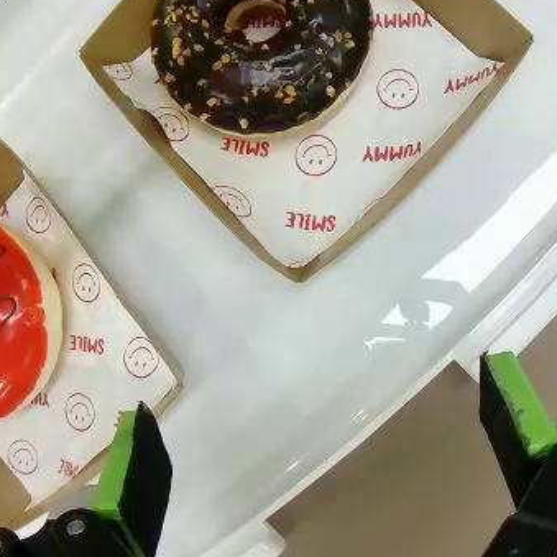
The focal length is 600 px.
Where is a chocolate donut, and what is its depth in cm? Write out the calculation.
Pixel: (245, 86)
Endpoints: (151, 28), (370, 28)
Apparent size = 370 - 151 = 219 px
True size ~ 8.9 cm
Distance from the camera = focal length * true size / apparent size = 600 * 8.9 / 219 = 24.4 cm
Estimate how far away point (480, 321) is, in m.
0.21
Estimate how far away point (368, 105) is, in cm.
24.0
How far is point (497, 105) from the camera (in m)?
0.23
